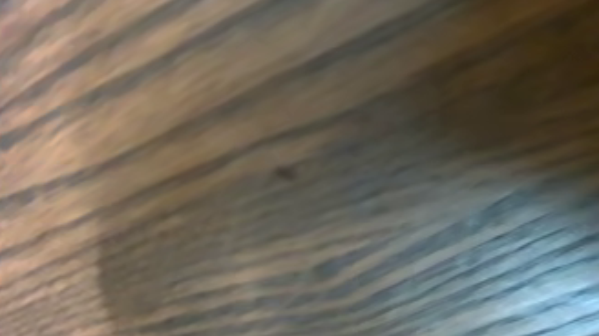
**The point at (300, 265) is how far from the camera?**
~96mm

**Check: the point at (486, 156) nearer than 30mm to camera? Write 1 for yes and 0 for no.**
0

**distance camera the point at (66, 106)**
~95mm

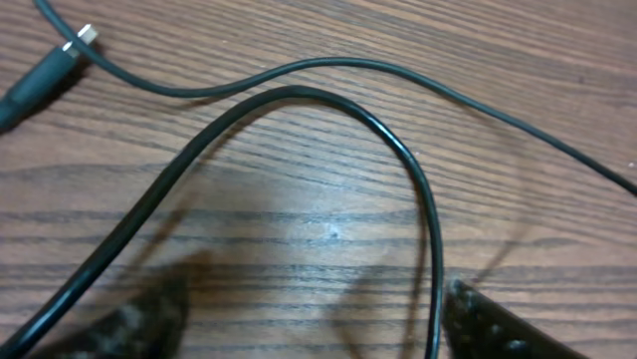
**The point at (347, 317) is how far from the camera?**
~133mm

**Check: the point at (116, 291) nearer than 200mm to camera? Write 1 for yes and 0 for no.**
1

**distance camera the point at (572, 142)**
~170mm

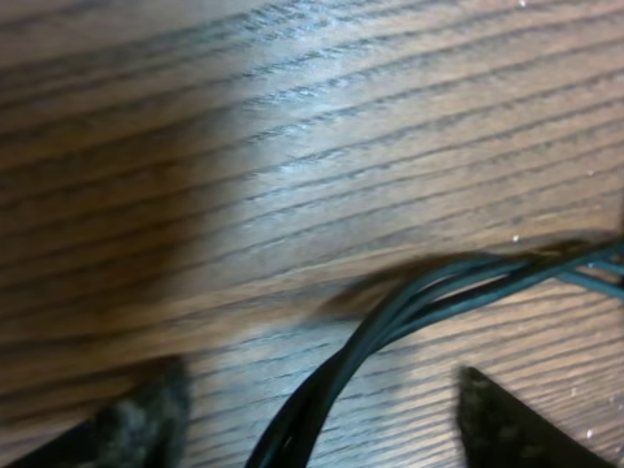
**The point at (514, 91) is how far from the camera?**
~102mm

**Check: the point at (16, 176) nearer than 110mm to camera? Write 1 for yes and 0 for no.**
1

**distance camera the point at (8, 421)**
~90mm

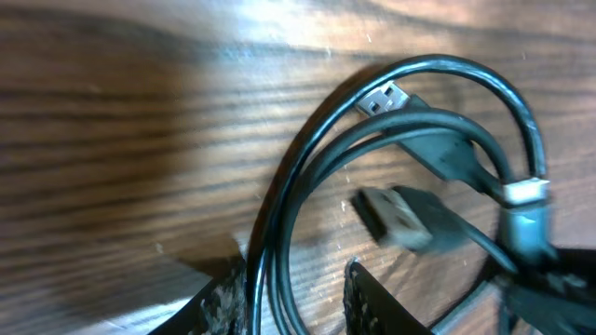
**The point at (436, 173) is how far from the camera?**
~105mm

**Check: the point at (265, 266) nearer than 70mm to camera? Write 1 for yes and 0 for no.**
0

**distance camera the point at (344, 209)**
~106mm

